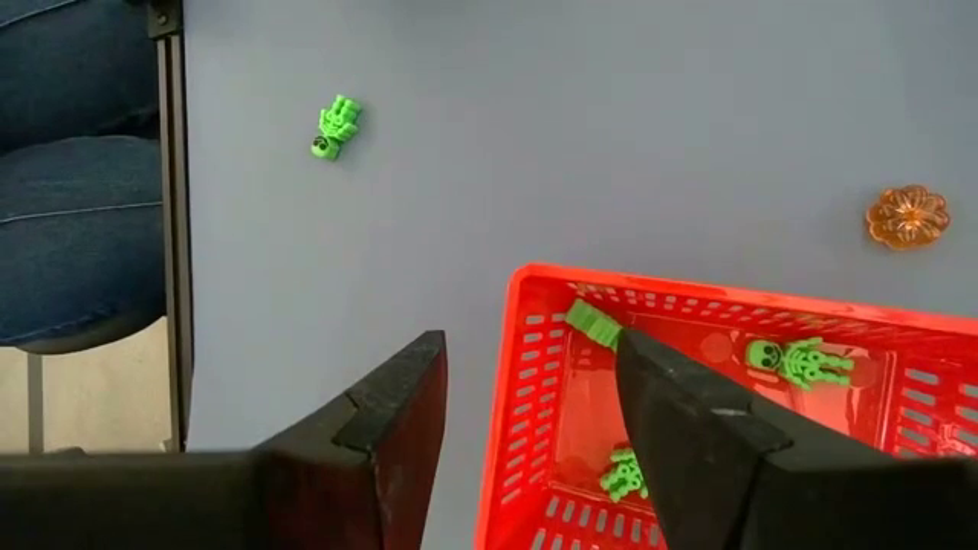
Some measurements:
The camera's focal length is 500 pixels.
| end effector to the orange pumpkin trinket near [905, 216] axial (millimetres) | 77 |
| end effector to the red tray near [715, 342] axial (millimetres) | 81 |
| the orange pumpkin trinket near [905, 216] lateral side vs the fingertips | right |
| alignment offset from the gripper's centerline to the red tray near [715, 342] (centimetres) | 8.1 right and 4.0 down |
